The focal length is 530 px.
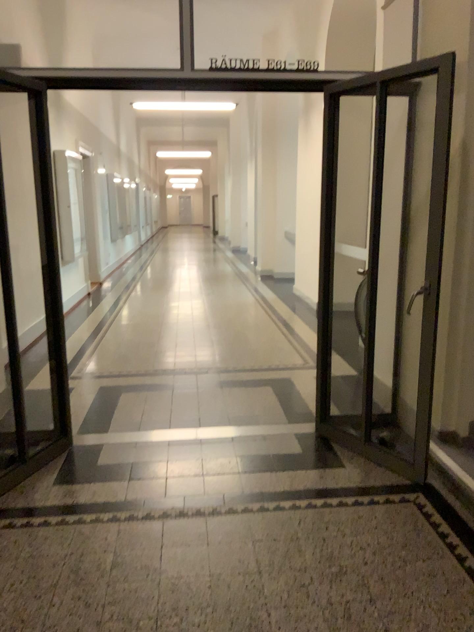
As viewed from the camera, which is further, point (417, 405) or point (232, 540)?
point (417, 405)

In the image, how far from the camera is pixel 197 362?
4914 mm

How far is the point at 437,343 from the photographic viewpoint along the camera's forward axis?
2.66 meters

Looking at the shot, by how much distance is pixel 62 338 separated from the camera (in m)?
3.08

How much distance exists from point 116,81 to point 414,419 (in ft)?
8.25

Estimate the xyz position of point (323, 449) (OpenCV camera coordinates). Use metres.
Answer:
(0.51, 0.81, 3.17)

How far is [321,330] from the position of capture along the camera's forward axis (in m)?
3.27

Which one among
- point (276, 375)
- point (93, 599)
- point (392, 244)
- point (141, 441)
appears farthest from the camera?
point (276, 375)

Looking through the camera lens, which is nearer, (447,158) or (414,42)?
(447,158)

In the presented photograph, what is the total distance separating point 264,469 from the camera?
2957mm

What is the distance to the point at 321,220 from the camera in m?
3.15

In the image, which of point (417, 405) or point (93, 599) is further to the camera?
point (417, 405)

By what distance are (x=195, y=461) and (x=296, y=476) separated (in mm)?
591

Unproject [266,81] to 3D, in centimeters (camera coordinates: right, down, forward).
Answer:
(16, -133, 302)

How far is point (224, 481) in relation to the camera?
2.82 m

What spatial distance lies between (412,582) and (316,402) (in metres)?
1.39

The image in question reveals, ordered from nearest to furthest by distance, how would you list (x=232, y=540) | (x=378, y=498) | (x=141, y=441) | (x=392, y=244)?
(x=232, y=540) → (x=378, y=498) → (x=141, y=441) → (x=392, y=244)

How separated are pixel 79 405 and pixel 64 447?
2.30ft

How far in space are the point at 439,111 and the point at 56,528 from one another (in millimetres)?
2607

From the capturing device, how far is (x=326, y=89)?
2988 millimetres

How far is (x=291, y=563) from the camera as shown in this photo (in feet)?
7.18

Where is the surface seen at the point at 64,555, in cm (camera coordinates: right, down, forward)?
(-74, 103, 225)

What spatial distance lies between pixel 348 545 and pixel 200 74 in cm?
253
